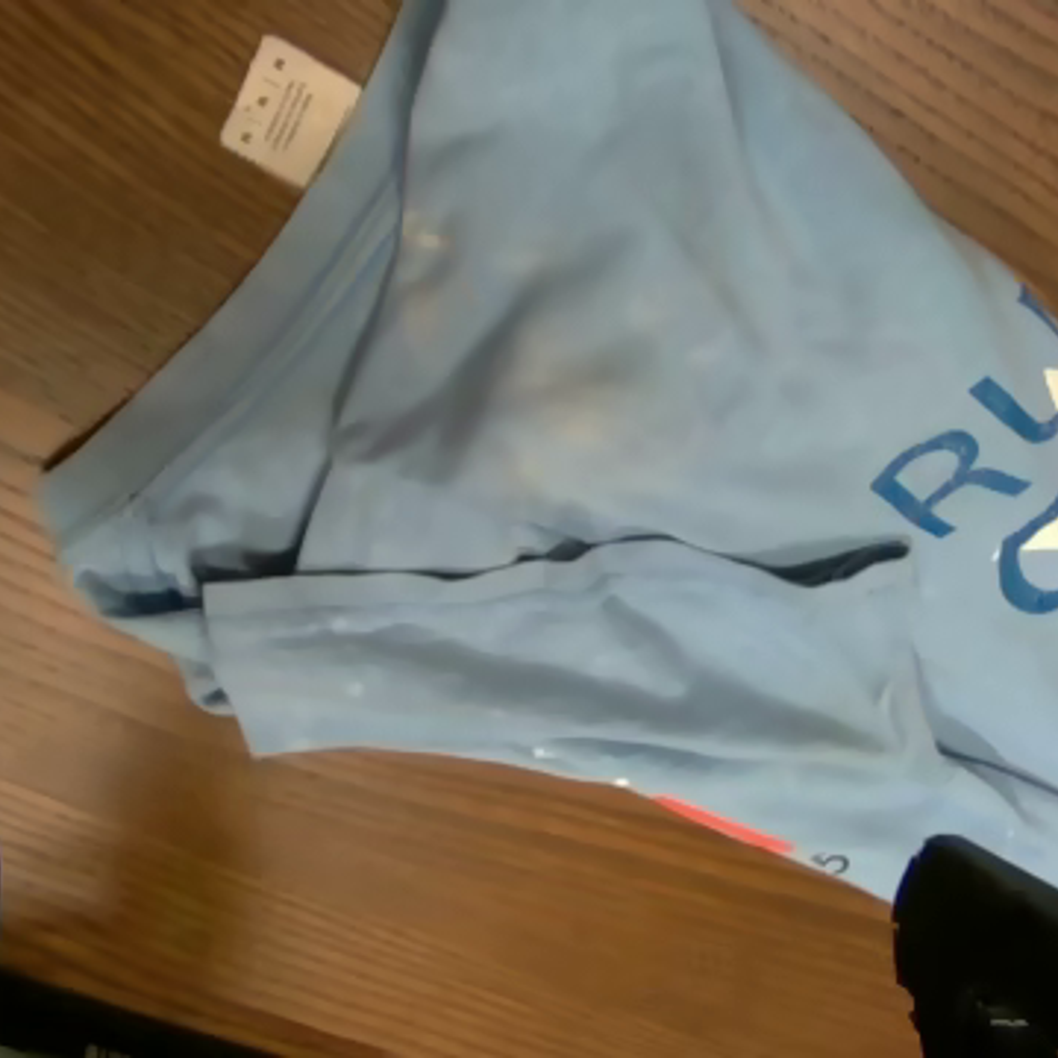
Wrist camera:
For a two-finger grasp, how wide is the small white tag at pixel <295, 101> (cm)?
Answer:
2.3 cm.
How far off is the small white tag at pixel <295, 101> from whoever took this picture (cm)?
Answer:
21.8 cm.
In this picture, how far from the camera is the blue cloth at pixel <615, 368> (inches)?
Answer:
9.9 in.
